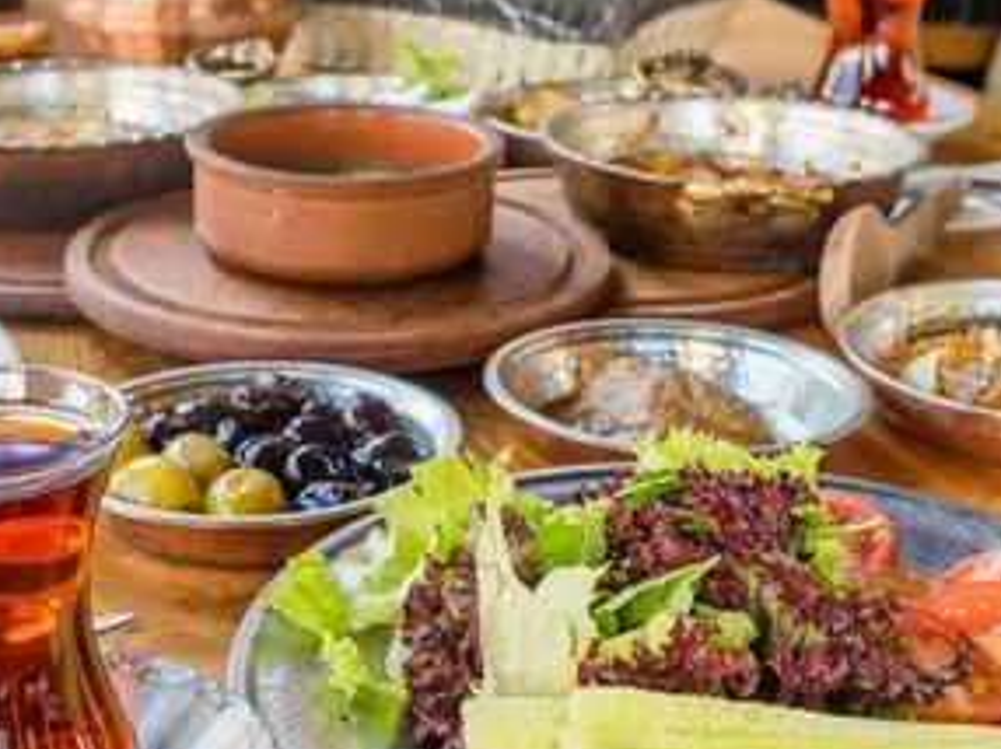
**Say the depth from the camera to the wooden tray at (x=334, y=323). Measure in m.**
about 1.330m

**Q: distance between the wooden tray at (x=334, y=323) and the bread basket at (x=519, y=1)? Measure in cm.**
about 49.9cm

